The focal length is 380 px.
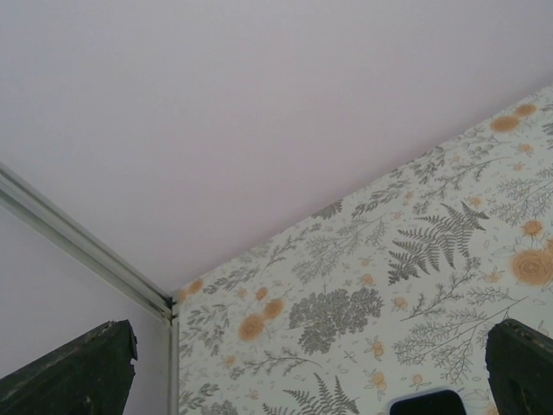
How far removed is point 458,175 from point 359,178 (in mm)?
156

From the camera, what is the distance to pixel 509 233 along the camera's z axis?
436mm

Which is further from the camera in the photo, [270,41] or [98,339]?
[270,41]

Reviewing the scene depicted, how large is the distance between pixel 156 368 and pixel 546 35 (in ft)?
2.554

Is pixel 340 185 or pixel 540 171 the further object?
pixel 340 185

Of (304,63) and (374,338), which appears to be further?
(304,63)

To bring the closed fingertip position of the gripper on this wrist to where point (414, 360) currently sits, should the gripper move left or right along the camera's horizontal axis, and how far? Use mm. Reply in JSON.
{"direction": "right", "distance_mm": 140}

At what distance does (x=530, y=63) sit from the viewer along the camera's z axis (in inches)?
21.83

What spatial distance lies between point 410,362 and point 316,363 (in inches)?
4.43

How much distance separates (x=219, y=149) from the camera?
546mm

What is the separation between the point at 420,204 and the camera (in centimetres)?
53.3

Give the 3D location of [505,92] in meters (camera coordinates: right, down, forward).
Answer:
(0.372, -0.186, 0.577)

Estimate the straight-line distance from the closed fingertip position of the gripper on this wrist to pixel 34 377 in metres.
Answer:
0.058

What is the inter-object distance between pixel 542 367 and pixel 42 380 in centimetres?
9.2

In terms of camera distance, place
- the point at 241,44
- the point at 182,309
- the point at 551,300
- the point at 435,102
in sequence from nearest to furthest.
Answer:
the point at 551,300 < the point at 241,44 < the point at 435,102 < the point at 182,309

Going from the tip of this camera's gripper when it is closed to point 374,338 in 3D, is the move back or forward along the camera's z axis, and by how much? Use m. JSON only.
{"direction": "forward", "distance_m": 0.338}

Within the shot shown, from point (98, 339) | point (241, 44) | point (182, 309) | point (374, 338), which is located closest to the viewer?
point (98, 339)

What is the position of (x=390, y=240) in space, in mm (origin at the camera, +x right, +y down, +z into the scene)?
(161, 47, 517)

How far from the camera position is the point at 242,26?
0.454 meters

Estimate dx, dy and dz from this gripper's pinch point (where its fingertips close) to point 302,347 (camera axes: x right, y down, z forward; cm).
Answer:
(2.5, 14.2, 37.6)

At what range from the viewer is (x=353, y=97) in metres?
0.535

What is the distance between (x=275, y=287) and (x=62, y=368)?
50.0 centimetres

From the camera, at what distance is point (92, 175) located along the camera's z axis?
0.535 m

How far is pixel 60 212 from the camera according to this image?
55.1 cm

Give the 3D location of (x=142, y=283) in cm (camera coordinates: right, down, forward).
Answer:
(-22.6, 12.8, 64.8)

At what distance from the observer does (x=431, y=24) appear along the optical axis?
49.1 cm

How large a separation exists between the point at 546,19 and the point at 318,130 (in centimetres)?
37.1
